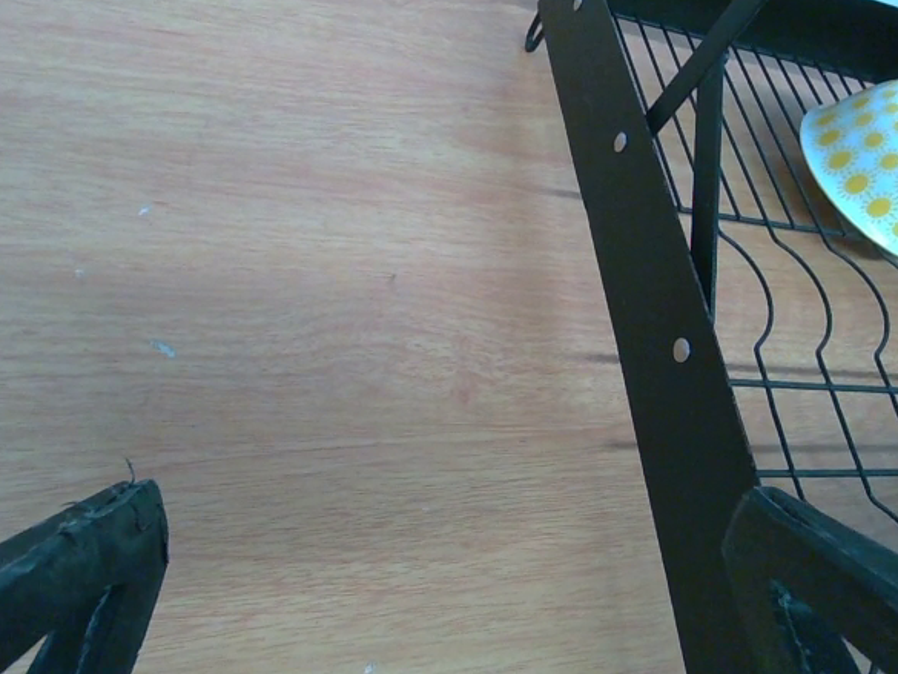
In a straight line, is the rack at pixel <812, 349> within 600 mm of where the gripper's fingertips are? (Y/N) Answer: Y
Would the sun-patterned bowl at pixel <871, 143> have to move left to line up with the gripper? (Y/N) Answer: Y
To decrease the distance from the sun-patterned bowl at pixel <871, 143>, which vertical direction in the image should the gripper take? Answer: up
